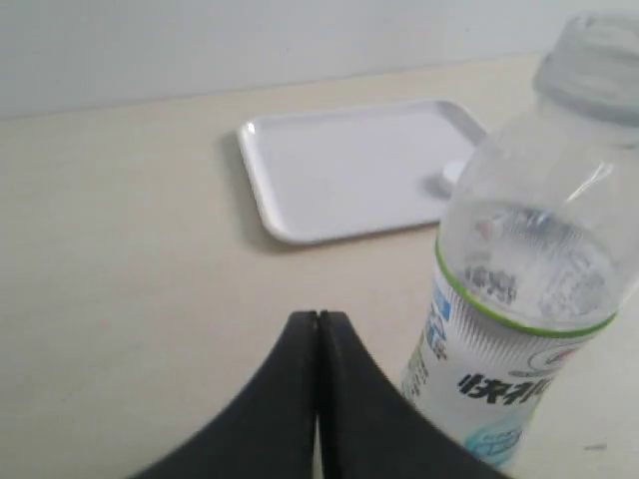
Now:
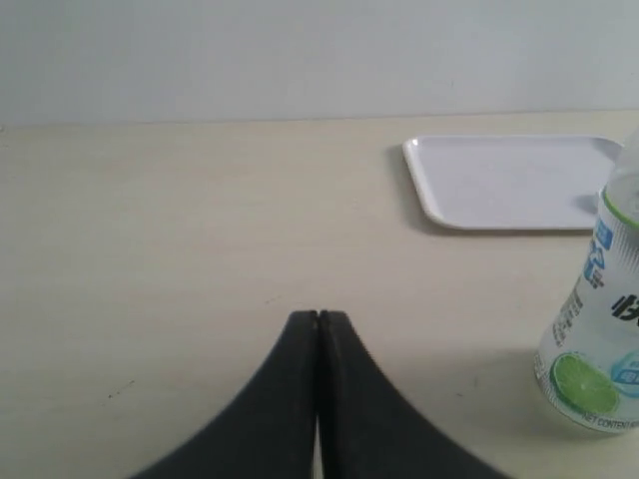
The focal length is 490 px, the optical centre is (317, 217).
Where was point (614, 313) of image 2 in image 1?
[461, 390]
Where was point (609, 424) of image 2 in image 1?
out of view
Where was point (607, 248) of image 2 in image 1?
[446, 320]
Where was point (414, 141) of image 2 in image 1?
[251, 127]
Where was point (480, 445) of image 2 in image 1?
out of view
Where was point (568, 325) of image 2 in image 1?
[416, 392]
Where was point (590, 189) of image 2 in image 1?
[437, 166]
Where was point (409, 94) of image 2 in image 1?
[242, 69]
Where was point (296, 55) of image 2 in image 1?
[87, 32]
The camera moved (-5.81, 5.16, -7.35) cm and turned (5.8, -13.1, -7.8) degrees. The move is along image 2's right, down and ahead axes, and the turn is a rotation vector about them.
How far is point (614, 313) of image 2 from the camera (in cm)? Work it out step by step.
Match in image 1: (461, 390)
Lens distortion: small
Without the rotation = (461, 390) rotated by (-5.8, 13.1, 7.8) degrees = (571, 498)
Disparity in y = 498 - 313 = 185 px
Pixels from centre = 498 - 217 = 281 px
Depth = (focal length × move down - pixels from centre × move ahead) / disparity = (490 × 5.16 - 281 × (-7.35)) / 185 = (2528.4 - (-2065.35)) / 185 = 4593.75 / 185 = 24.8 cm
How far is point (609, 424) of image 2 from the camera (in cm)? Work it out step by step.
Match in image 1: out of view, so can't triangulate
Depth by eye ≈ 27.9 cm
